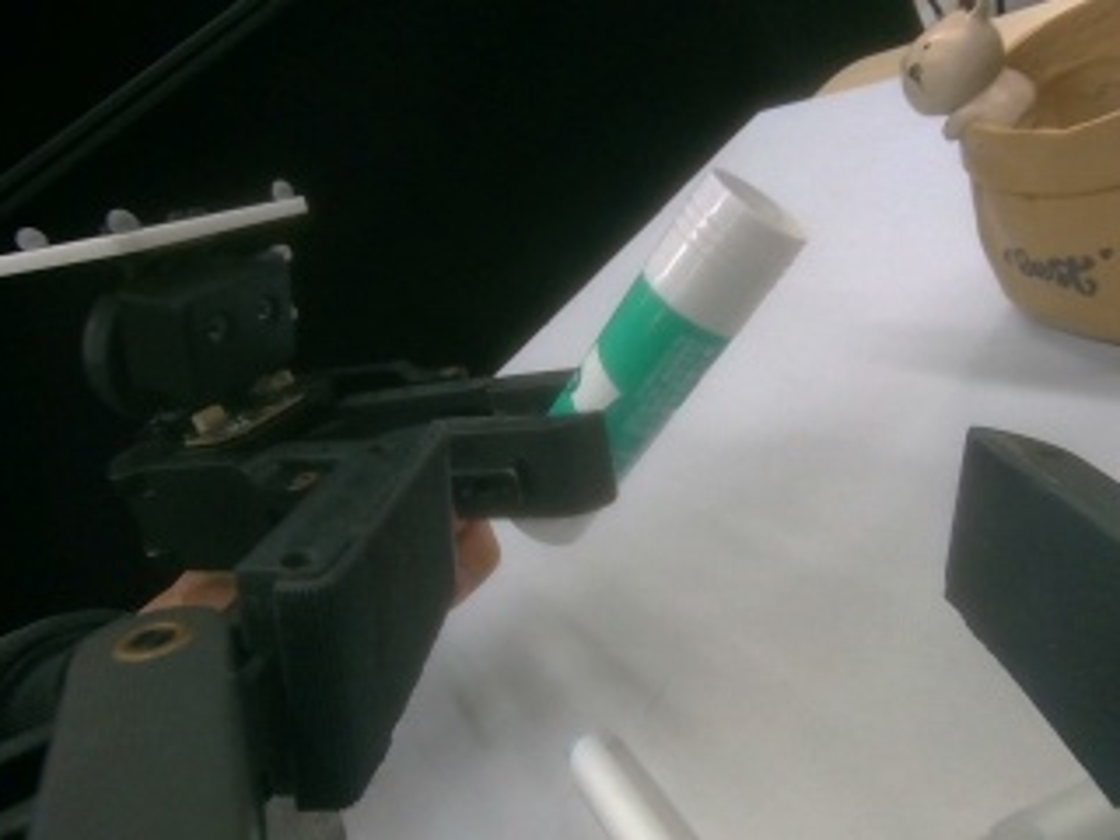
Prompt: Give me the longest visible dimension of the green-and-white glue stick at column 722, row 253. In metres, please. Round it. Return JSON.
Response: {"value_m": 0.06}

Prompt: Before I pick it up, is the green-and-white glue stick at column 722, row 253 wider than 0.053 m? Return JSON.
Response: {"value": false}

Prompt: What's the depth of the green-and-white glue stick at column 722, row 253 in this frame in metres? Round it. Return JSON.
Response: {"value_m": 0.16}

